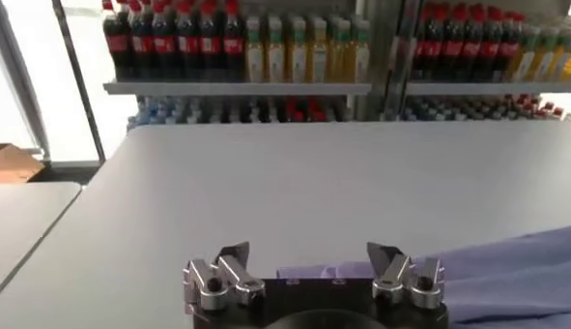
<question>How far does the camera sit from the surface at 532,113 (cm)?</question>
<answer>About 128.1 centimetres.</answer>
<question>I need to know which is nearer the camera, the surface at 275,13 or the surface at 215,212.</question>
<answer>The surface at 215,212.</answer>
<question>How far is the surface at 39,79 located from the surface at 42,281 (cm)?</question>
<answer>About 176.4 centimetres.</answer>
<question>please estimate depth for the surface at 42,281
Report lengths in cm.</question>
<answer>About 28.1 centimetres.</answer>
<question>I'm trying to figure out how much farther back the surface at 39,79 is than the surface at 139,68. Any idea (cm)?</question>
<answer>About 57.9 centimetres.</answer>
